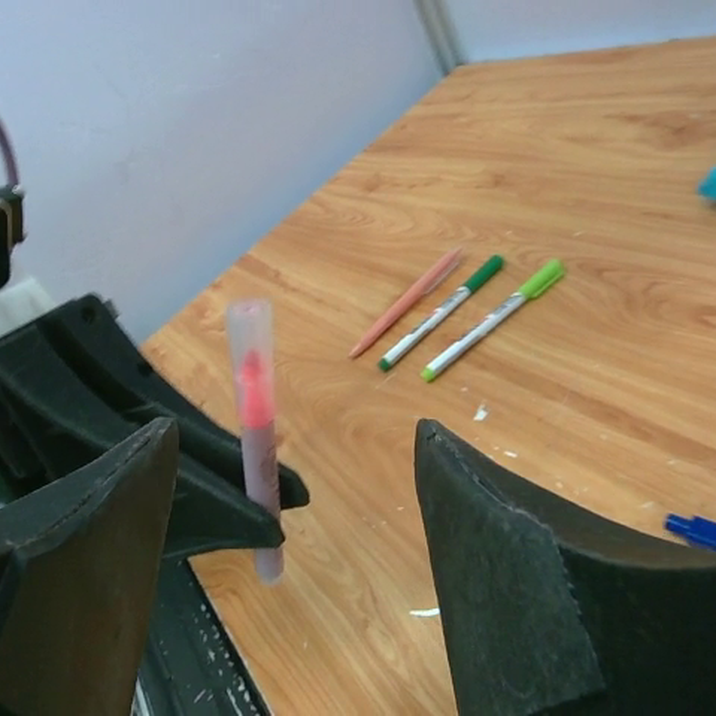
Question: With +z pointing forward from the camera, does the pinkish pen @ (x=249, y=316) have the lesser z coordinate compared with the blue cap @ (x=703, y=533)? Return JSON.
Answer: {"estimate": "yes"}

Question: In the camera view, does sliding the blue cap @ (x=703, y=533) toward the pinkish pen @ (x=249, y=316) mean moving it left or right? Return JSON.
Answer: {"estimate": "left"}

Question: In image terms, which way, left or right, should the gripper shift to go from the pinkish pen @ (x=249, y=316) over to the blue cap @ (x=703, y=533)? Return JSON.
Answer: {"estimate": "right"}

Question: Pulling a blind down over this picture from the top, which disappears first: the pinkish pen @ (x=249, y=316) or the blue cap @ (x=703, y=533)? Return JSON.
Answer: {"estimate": "the pinkish pen"}

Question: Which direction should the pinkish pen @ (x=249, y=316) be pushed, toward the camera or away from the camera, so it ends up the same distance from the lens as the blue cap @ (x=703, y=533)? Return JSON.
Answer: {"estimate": "away from the camera"}

